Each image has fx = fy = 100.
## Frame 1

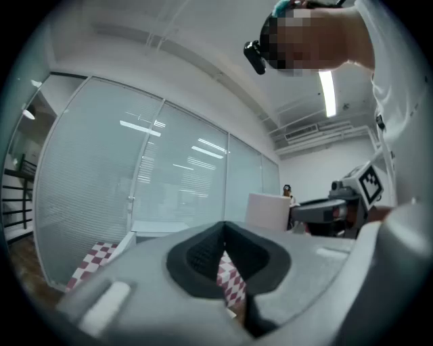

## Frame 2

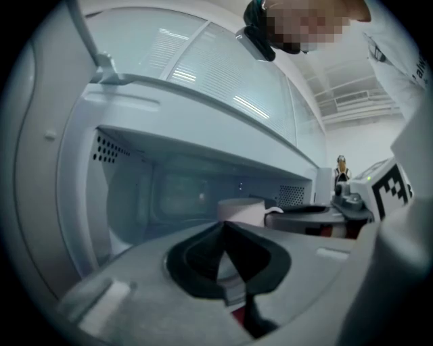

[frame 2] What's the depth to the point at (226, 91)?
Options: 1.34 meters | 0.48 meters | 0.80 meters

0.48 meters

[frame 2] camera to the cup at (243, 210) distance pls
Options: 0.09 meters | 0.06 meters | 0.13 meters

0.13 meters

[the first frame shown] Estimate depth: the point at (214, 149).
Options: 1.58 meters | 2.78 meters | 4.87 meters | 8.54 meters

1.58 meters

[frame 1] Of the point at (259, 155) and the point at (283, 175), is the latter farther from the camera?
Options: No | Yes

Yes

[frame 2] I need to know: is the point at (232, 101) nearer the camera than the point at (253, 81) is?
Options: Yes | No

Yes

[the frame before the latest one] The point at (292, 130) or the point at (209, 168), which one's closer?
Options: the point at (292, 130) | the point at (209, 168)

the point at (209, 168)

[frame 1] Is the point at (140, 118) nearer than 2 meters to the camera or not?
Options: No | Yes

Yes

